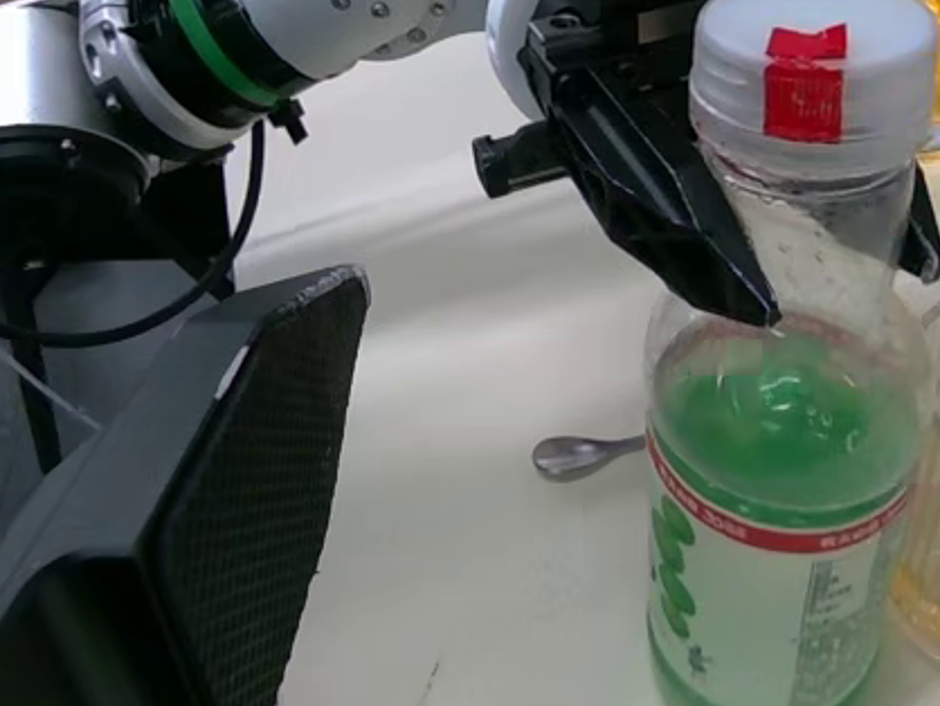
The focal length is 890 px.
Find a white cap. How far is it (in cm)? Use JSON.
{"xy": [815, 68], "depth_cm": 12.3}
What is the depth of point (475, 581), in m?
0.273
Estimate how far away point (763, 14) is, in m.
0.135
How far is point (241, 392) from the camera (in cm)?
6.7
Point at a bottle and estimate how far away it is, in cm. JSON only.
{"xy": [785, 428], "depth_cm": 16.4}
